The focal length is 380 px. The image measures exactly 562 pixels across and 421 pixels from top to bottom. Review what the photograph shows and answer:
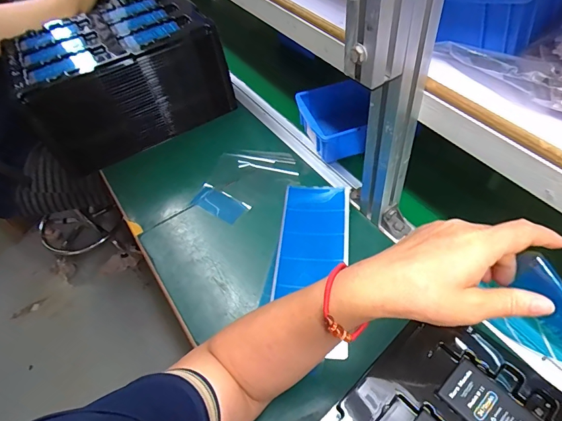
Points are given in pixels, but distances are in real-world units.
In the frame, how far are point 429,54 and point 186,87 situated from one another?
82.3 cm

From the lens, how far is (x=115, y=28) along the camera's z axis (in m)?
0.66

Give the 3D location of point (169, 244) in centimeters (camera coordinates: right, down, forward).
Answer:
(-16.9, 5.1, 57.4)

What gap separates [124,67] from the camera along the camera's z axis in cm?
60.4

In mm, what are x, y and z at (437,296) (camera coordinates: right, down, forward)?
(108, 59, 257)

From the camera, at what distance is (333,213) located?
0.57 meters

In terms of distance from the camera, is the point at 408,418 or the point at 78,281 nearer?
the point at 408,418

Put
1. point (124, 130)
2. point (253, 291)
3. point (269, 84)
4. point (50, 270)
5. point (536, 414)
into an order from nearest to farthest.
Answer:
1. point (536, 414)
2. point (253, 291)
3. point (124, 130)
4. point (269, 84)
5. point (50, 270)

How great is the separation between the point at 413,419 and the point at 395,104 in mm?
298

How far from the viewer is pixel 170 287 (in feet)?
1.76

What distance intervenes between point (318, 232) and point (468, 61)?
0.957 feet

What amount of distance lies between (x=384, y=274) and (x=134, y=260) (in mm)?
1311

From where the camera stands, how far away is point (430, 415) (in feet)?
1.06

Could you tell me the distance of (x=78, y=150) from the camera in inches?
26.51

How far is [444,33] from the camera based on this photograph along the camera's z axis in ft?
1.26

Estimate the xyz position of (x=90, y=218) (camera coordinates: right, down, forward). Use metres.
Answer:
(-0.738, 0.031, 1.466)

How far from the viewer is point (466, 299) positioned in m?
0.26

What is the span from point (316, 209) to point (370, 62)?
28.0cm

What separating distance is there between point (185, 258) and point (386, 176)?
0.31m

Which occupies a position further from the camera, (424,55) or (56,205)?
(56,205)

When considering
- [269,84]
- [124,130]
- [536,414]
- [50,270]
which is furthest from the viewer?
[50,270]

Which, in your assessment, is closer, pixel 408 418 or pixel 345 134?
pixel 408 418

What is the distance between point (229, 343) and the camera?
0.38 metres
